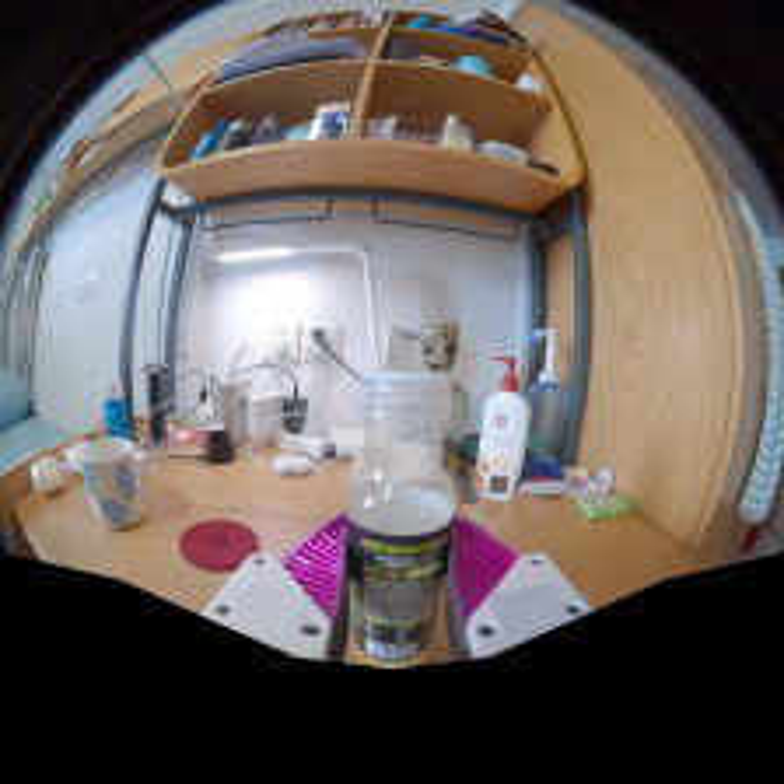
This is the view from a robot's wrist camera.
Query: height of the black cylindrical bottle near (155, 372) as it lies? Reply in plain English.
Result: As it sits, the black cylindrical bottle near (155, 372) is 0.150 metres tall.
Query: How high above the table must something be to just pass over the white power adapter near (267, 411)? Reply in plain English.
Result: The top of the white power adapter near (267, 411) is 0.099 metres above the table.
